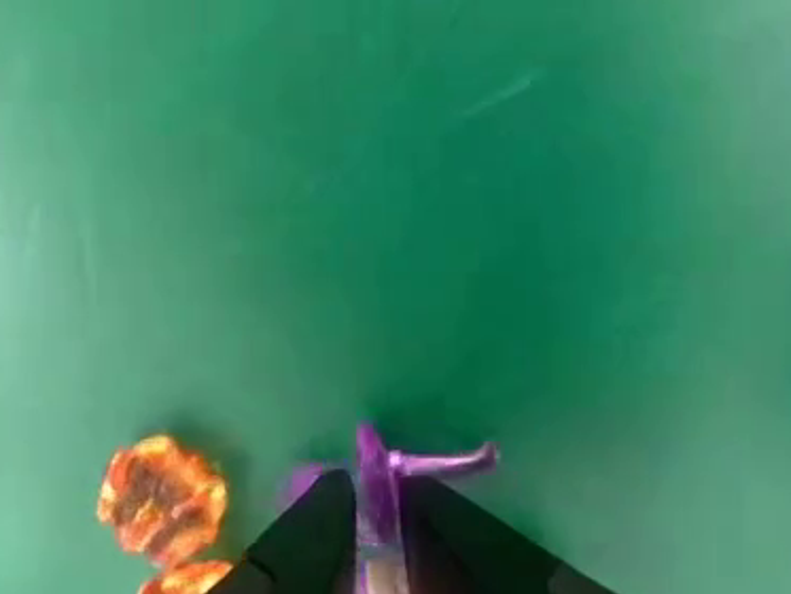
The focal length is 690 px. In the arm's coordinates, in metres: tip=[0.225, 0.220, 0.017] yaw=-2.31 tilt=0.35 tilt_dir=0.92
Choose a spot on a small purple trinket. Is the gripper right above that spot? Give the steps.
Small purple trinket: pixel (378, 472)
Where the gripper would land: (384, 501)
Offset right in the image ≈ 0.000 m
Offset up in the image ≈ 0.008 m
Image right, in the arm's axes = (cos(yaw), sin(yaw)) = (cos(-2.31), sin(-2.31)) = (-0.674, -0.739)
Image up, in the arm's axes = (-sin(yaw), cos(yaw)) = (0.739, -0.674)
Move = offset right × image right + offset up × image up = 0.000 × (-0.674, -0.739) + 0.008 × (0.739, -0.674) = (0.006, -0.005) m
Goal = tip + move = (0.225, 0.220) + (0.006, -0.005) = (0.231, 0.215) m
Distance to move = √(0.006² + (-0.005)²) = 0.008 m
Lined up (within 0.02 m)? 0.008 < 0.02, so yes
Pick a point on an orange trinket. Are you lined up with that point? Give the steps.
Orange trinket: pixel (157, 495)
Where the gripper would land: (384, 501)
Offset right in the image ≈ -0.035 m
Offset up in the image ≈ -0.001 m
Image right, in the arm's axes = (cos(yaw), sin(yaw)) = (cos(-2.31), sin(-2.31)) = (-0.674, -0.739)
Image up, in the arm's axes = (-sin(yaw), cos(yaw)) = (0.739, -0.674)
Move = offset right × image right + offset up × image up = -0.035 × (-0.674, -0.739) + (-0.001) × (0.739, -0.674) = (0.023, 0.027) m
Goal = tip + move = (0.225, 0.220) + (0.023, 0.027) = (0.248, 0.247) m
Distance to move = √(0.023² + 0.027²) = 0.035 m
Lined up (within 0.02 m)? 0.035 ≥ 0.02, so no
